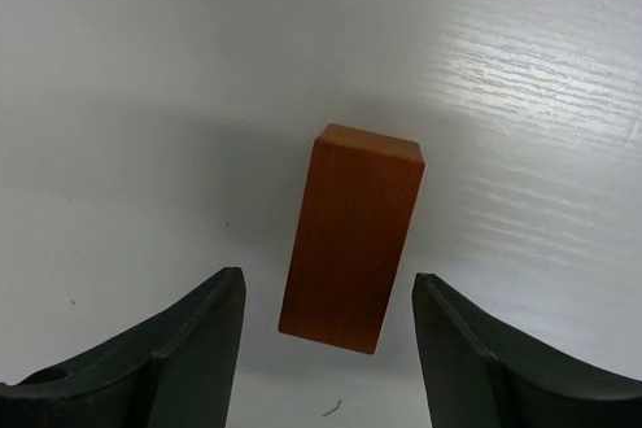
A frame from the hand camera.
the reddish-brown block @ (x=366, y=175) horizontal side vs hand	Right.
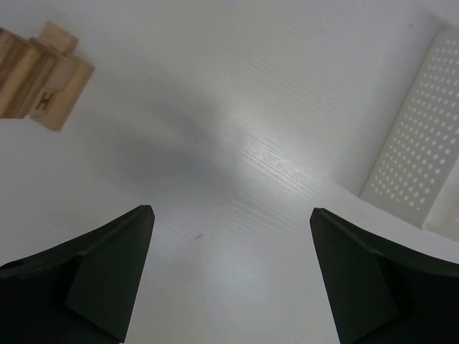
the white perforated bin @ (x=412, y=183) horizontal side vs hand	Right.
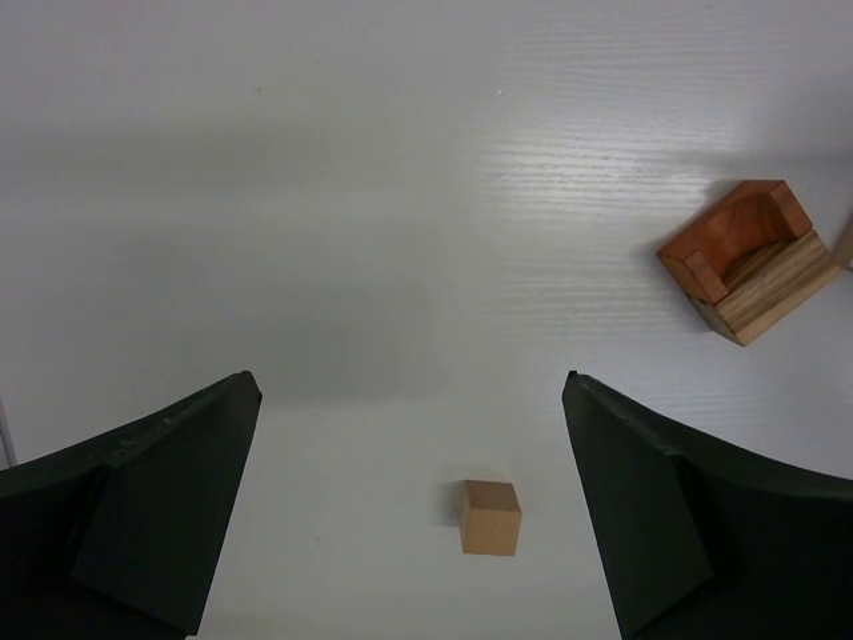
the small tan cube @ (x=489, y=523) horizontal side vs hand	Right.
